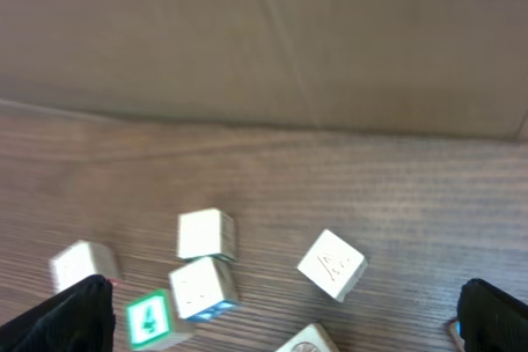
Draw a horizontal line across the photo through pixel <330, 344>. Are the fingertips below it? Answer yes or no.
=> No.
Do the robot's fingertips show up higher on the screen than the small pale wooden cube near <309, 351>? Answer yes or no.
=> Yes.
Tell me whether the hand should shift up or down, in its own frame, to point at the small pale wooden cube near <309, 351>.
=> Go down.
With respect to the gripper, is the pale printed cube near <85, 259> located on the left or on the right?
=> left
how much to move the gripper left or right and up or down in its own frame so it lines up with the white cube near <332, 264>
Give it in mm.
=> You'd move 22 millimeters right and 79 millimeters down.
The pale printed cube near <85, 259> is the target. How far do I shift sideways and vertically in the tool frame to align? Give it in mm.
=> Go 152 millimeters left and 107 millimeters down.
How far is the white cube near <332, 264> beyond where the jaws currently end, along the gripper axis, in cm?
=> Estimated 10.7 centimeters.
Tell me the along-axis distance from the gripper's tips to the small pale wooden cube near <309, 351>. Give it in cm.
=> 7.3 centimeters in the pointing direction.
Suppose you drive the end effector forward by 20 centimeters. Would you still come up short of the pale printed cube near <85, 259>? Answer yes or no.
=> No
